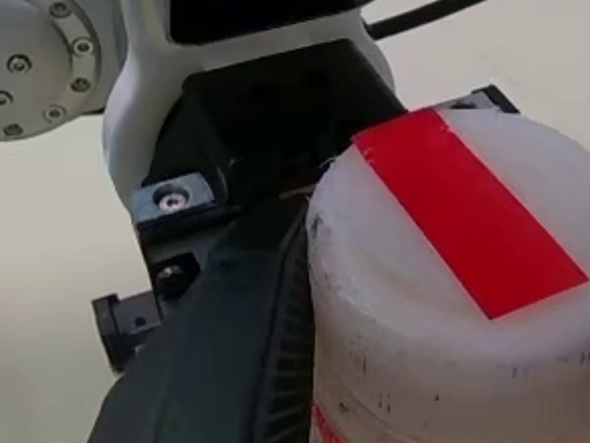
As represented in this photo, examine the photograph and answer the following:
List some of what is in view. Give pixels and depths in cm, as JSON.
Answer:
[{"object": "matt white cap", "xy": [473, 266], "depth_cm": 8.5}]

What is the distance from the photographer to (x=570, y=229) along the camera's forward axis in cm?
8.6

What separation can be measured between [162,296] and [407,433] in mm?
63

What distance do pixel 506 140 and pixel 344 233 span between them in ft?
0.081

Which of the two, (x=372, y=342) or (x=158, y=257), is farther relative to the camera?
(x=158, y=257)

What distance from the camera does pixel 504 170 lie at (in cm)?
9.4

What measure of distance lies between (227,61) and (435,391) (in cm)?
9.9

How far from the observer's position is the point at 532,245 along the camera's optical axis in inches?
3.37

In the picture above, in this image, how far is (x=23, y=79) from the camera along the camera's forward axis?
22.0 centimetres

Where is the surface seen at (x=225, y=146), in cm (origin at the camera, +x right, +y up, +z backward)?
(-1.3, 1.4, -15.0)

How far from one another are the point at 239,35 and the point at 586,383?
9.6 centimetres

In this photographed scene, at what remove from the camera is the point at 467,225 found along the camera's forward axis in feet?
0.292

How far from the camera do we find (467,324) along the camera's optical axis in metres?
0.081

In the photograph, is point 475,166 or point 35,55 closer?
point 475,166

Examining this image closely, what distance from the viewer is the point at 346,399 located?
0.302 feet

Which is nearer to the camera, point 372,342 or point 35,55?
point 372,342

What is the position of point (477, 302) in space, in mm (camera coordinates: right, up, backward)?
(19, -8, -82)

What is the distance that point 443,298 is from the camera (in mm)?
83
